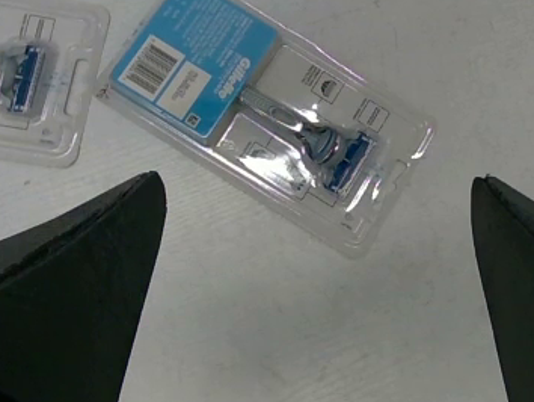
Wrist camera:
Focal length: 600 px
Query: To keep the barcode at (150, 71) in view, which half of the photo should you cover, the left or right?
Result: right
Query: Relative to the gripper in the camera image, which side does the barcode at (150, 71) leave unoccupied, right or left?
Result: right
